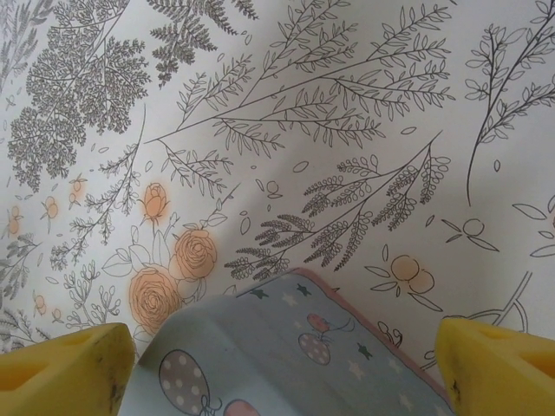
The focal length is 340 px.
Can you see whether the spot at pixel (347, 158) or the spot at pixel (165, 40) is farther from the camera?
spot at pixel (165, 40)
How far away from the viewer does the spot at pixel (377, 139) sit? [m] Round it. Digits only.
0.14
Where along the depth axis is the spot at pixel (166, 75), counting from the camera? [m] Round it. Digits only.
0.18
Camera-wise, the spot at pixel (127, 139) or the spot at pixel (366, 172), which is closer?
spot at pixel (366, 172)
